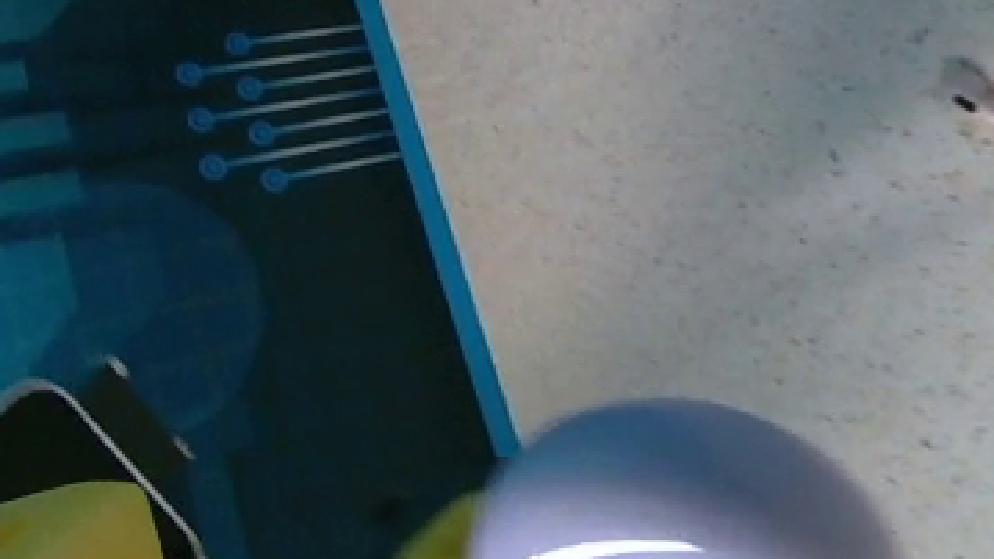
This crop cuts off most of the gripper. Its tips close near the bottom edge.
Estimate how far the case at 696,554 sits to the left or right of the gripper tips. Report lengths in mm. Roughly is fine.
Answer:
5 millimeters right
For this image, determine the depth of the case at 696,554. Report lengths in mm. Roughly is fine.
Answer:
106 millimeters
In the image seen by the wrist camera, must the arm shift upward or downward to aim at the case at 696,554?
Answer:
Down
